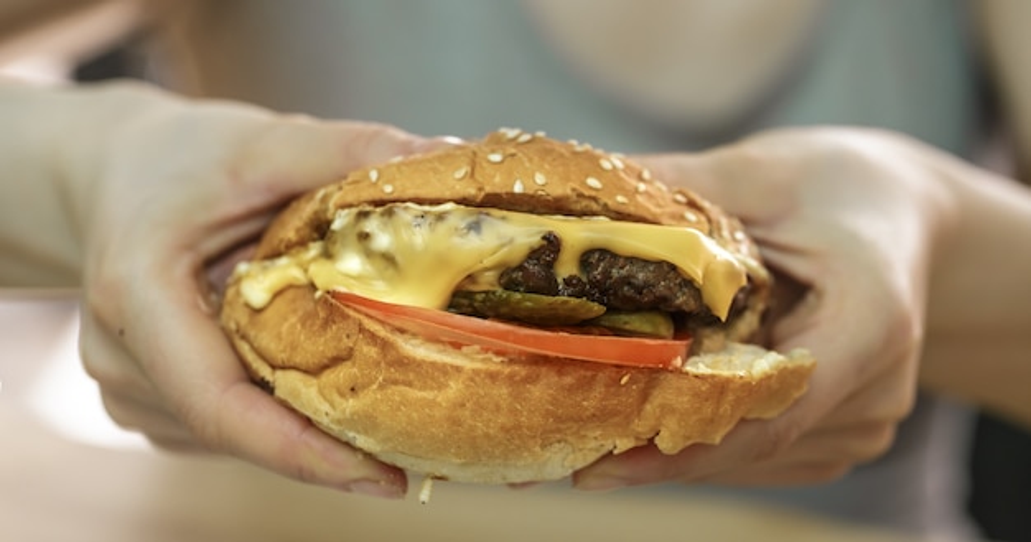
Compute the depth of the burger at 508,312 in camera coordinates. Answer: 308 mm
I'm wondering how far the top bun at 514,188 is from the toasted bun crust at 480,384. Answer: 39 mm
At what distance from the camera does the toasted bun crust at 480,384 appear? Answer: 302 mm
